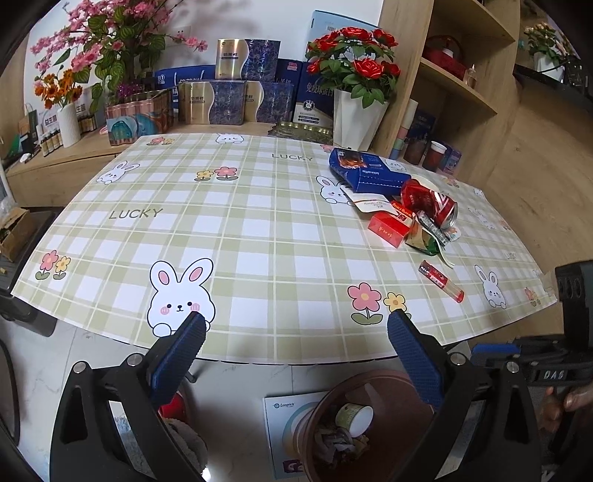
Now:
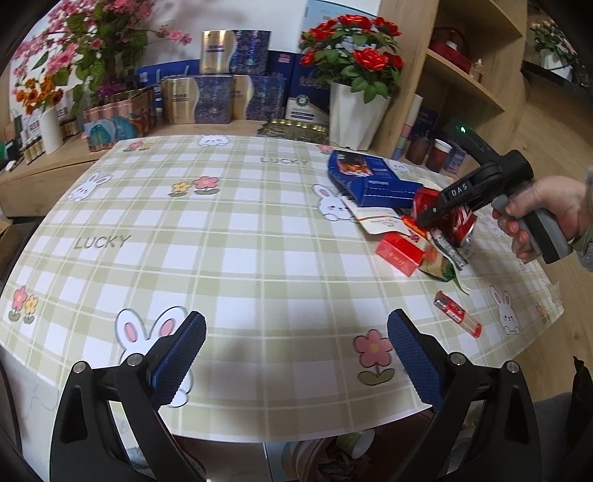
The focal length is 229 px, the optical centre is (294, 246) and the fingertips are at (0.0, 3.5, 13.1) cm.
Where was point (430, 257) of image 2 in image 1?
[413, 230]
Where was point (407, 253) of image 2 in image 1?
[394, 227]
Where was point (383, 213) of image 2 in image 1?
[375, 197]
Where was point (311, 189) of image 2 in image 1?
[315, 179]
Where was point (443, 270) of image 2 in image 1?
[426, 242]
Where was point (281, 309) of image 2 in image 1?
[289, 262]
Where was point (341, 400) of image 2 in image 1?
[337, 333]
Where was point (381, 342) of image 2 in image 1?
[370, 292]
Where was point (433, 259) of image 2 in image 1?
[415, 232]
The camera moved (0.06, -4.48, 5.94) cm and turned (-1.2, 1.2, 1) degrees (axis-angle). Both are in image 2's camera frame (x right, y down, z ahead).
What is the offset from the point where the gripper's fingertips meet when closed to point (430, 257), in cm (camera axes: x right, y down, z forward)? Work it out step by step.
Match in image 1: (413, 230)
Lens distortion: too large to triangulate
Depth: about 24.8 cm
Right of the camera: about 16.8 cm
Down from the camera: about 1.3 cm
From the fingertips = (right, down, depth) - fingertips = (16.8, 1.3, 24.8) - (0.0, 3.5, 13.1) = (16.8, -2.2, 11.7) cm
Between the fingers? no
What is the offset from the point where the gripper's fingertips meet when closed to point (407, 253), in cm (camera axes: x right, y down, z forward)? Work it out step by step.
Match in image 1: (394, 227)
Lens distortion: too large to triangulate
Depth: about 25.3 cm
Right of the camera: about 13.6 cm
Down from the camera: about 0.8 cm
From the fingertips = (right, down, depth) - fingertips = (13.6, 0.8, 25.3) - (0.0, 3.5, 13.1) = (13.6, -2.7, 12.2) cm
Between the fingers? no
